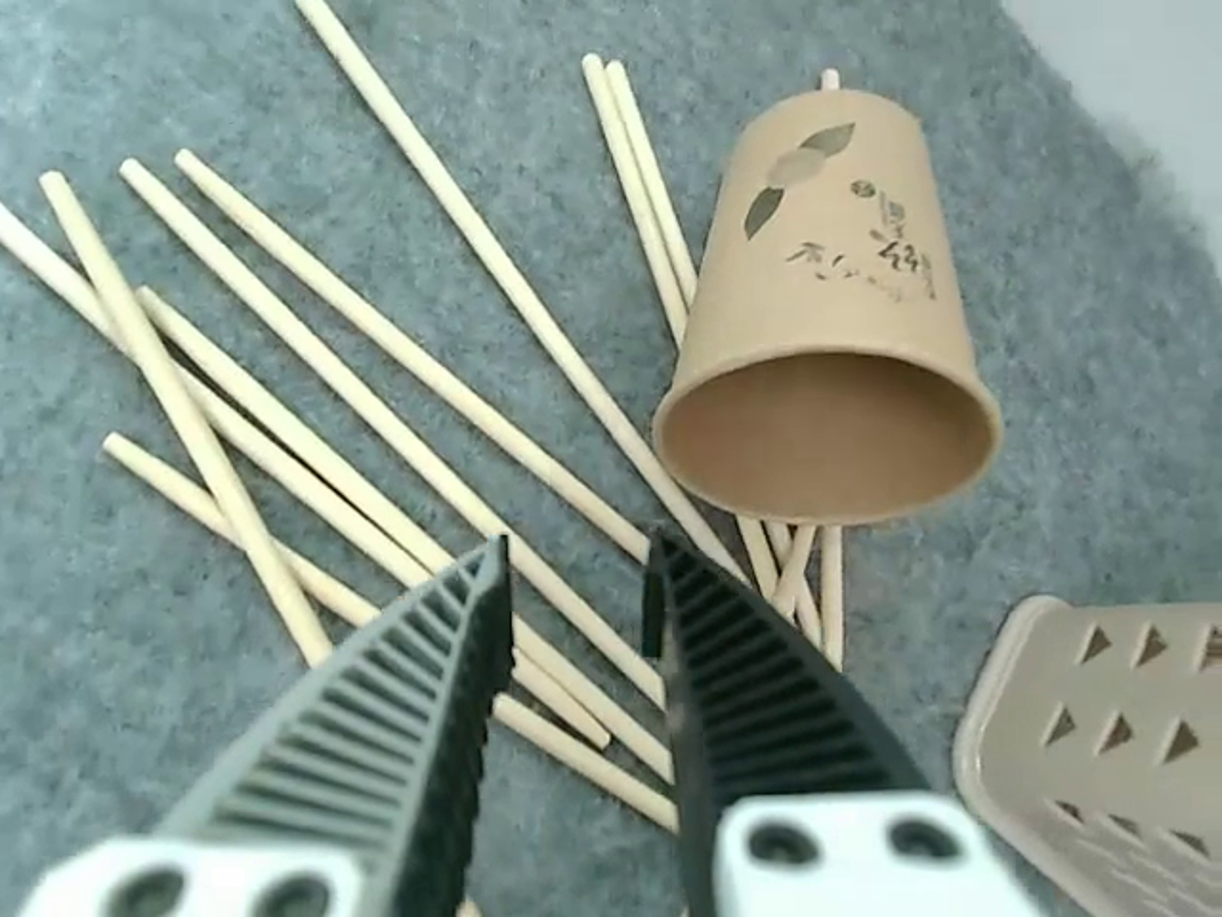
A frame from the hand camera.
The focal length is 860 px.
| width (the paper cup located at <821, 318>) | 2.4 inches |
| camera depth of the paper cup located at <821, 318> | 6.4 inches |
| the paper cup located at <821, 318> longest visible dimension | 4.0 inches |
